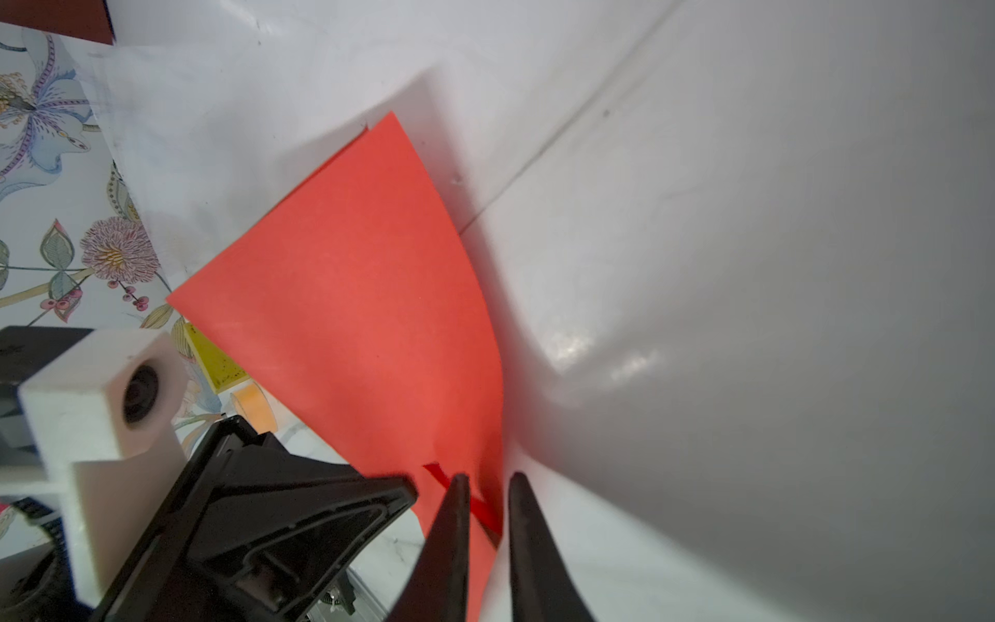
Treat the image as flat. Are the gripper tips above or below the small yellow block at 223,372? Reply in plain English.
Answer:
In the image, the gripper tips are below the small yellow block at 223,372.
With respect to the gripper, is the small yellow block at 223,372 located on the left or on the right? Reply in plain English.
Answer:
The small yellow block at 223,372 is positioned to the gripper's left.
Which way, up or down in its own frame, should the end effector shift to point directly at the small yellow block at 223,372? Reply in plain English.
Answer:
In gripper coordinates, the vertical direction toward the small yellow block at 223,372 is down.
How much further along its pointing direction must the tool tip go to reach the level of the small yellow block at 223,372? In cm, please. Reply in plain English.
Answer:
For the fingertips to be even with the small yellow block at 223,372, the arm must advance 18.2 cm.
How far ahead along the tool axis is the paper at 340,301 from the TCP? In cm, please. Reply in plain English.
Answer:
The forward distance from the fingertips along the approach axis to the paper at 340,301 is 2.9 cm.
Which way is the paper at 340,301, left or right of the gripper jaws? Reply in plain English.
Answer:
The paper at 340,301 lies to the gripper's left.
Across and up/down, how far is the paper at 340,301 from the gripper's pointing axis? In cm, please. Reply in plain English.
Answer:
To line the gripper up with the paper at 340,301 in its own frame, it should move 4.1 cm left and 4.0 cm up.
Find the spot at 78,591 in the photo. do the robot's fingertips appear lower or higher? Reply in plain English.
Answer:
The robot's fingertips are higher in the photo.
